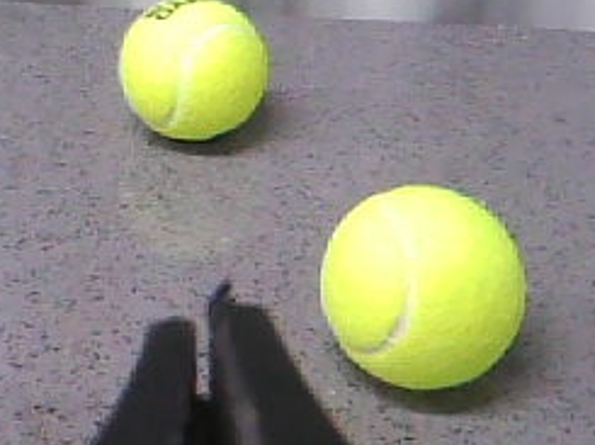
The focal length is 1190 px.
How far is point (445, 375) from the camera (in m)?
0.383
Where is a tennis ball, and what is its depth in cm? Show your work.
Position in the image: (421, 266)
Edges: (321, 286), (525, 286)
Size in the image = 525 - 321 = 204 px
Real size: about 6.5 cm
Depth = focal length * real size / size in the image = 1190 * 6.5 / 204 = 37.9 cm
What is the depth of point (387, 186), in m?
0.521
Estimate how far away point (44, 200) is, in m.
0.506
